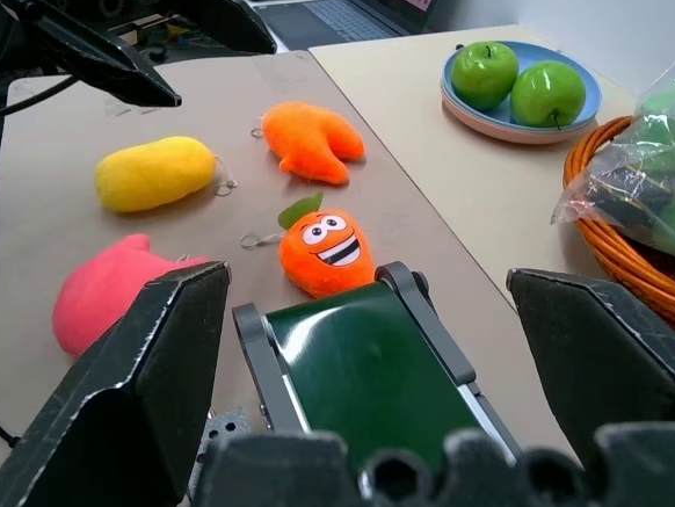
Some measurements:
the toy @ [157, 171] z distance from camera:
39.3 cm
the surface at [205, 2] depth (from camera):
25.5 cm
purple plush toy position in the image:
no purple plush toy visible
